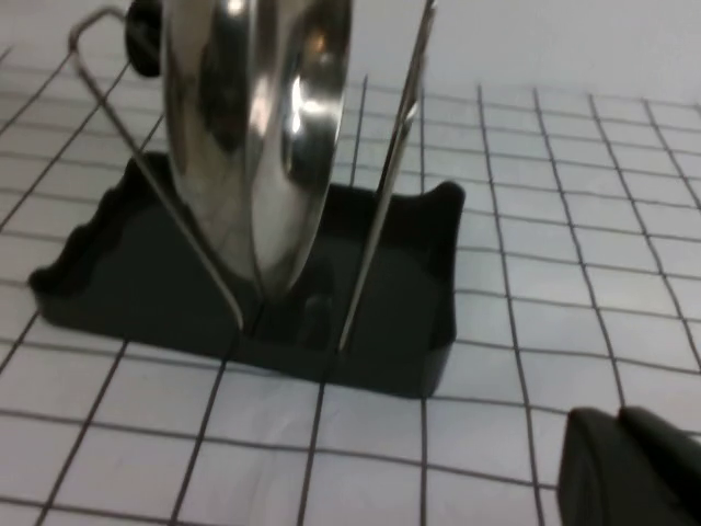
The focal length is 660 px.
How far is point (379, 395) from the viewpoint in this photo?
1.105 ft

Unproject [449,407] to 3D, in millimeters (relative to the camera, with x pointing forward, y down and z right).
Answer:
(337, 66, 51)

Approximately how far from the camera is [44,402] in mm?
309

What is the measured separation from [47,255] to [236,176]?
0.202m

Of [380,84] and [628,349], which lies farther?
[380,84]

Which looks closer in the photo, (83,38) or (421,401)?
(421,401)

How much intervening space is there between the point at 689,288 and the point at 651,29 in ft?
0.814

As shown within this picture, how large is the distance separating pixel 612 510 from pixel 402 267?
0.328 m

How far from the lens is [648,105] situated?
0.604m

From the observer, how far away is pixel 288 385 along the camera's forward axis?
0.334 metres

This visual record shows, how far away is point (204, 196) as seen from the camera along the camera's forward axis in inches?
9.76

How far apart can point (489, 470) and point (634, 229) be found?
242 mm

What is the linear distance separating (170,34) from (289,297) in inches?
7.36

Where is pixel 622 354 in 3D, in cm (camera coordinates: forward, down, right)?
(37.9, 4.4, 15.5)

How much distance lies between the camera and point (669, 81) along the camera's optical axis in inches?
23.25

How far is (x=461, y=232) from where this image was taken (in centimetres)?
44.2

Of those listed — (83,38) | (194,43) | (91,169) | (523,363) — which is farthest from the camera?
(83,38)

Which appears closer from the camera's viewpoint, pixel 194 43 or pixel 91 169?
pixel 194 43

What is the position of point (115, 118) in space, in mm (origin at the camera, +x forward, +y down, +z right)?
(505, -119, -175)

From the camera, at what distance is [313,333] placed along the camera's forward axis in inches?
14.30

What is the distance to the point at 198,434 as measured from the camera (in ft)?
1.009

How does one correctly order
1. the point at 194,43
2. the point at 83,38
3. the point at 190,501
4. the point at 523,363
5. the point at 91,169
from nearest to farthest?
the point at 194,43
the point at 190,501
the point at 523,363
the point at 91,169
the point at 83,38
